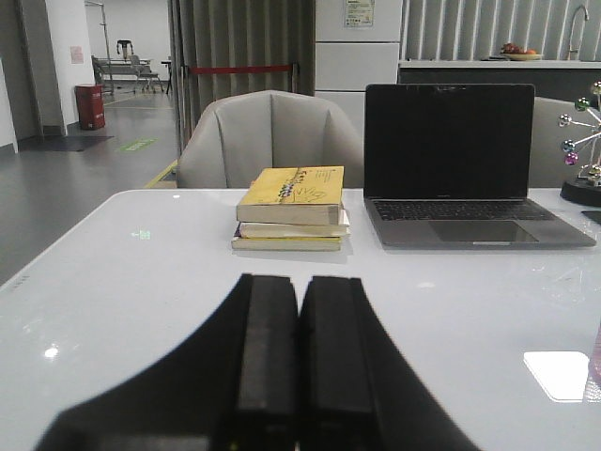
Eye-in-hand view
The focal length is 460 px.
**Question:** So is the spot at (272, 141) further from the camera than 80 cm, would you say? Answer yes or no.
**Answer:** Yes

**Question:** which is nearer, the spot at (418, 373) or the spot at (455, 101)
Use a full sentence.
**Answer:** Comparing the spot at (418, 373) and the spot at (455, 101), the smaller distance from the camera belongs to the spot at (418, 373).

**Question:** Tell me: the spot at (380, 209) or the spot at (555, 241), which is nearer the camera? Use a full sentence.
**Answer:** Checking the spot at (380, 209) against the spot at (555, 241), the one with less depth is the spot at (555, 241).

